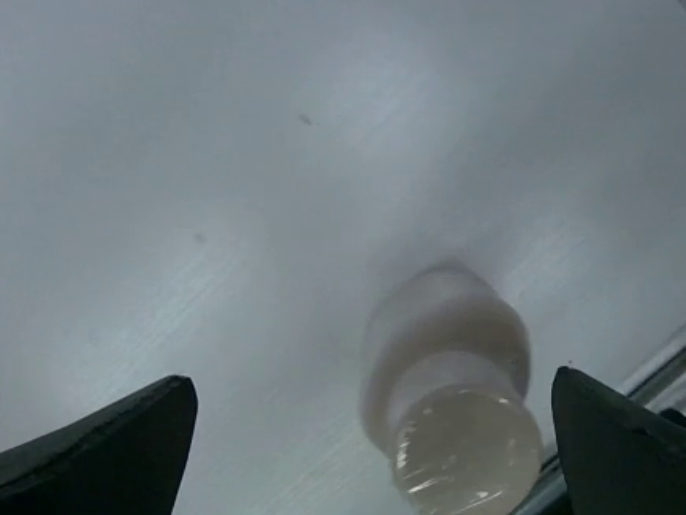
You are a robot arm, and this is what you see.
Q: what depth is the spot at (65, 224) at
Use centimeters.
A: 36.9 centimeters.
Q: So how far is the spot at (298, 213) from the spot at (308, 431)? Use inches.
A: 5.2 inches.
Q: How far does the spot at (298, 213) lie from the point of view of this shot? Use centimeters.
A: 36.1 centimeters.
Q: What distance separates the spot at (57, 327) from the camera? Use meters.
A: 0.376 meters.
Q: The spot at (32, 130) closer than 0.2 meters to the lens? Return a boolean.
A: False
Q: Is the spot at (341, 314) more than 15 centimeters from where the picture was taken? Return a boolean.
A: True
